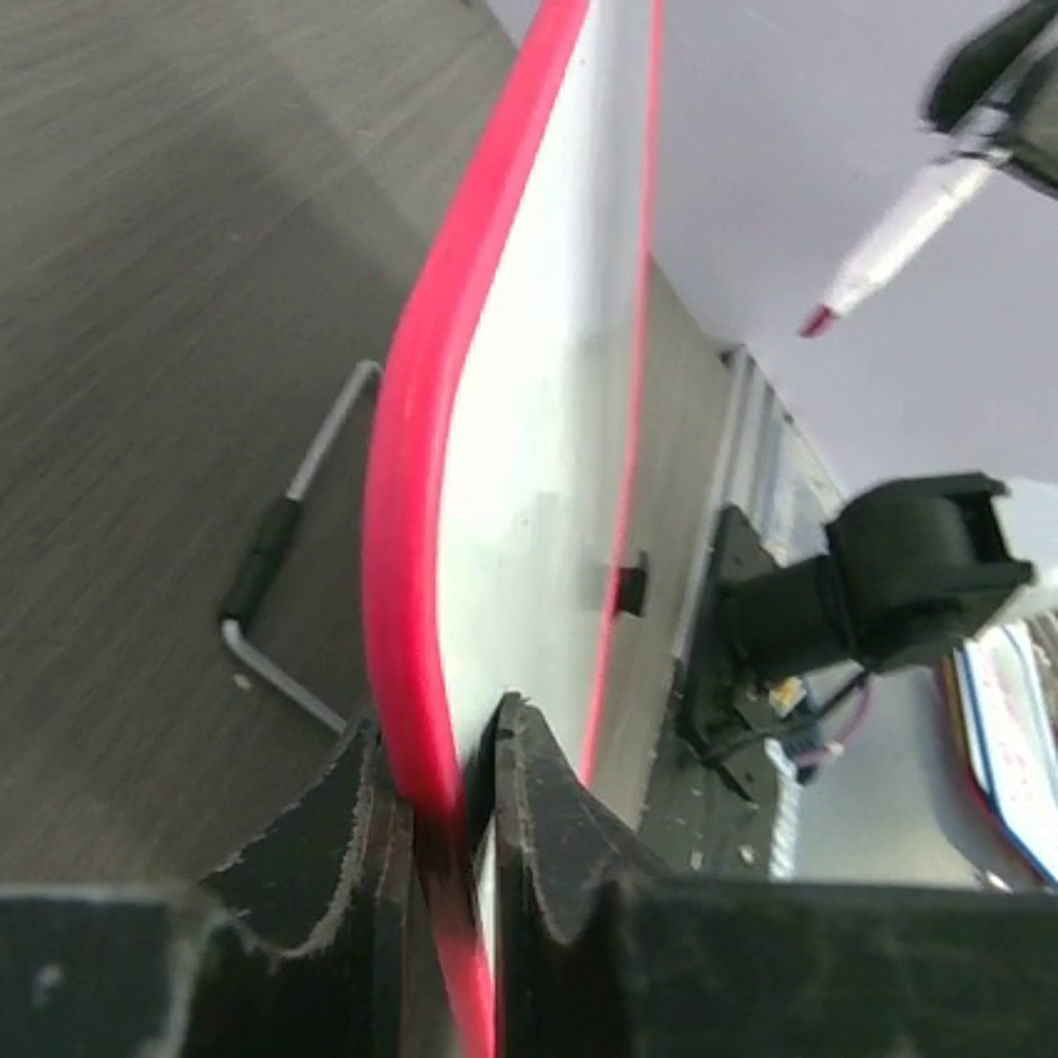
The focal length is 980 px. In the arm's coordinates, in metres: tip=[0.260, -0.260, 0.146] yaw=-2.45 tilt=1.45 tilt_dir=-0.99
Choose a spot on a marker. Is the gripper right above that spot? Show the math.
Marker: pixel (944, 187)
Going straight down, the gripper lands at: (51, 882)
Offset right in the image ≈ 0.052 m
Offset up in the image ≈ 0.099 m
Image right, in the arm's axes = (cos(yaw), sin(yaw)) = (cos(-2.45), sin(-2.45)) = (-0.770, -0.638)
Image up, in the arm's axes = (-sin(yaw), cos(yaw)) = (0.638, -0.770)
Move = offset right * image right + offset up * image up = 0.052 * (-0.770, -0.638) + 0.099 * (0.638, -0.770) = (0.023, -0.109) m
Goal = tip + move = (0.260, -0.260) + (0.023, -0.109) = (0.283, -0.369) m
Distance to move = sqrt(0.023^2 + (-0.109)^2) = 0.111 m
Lined up (within 0.02 m)? 0.111 >= 0.02, so no
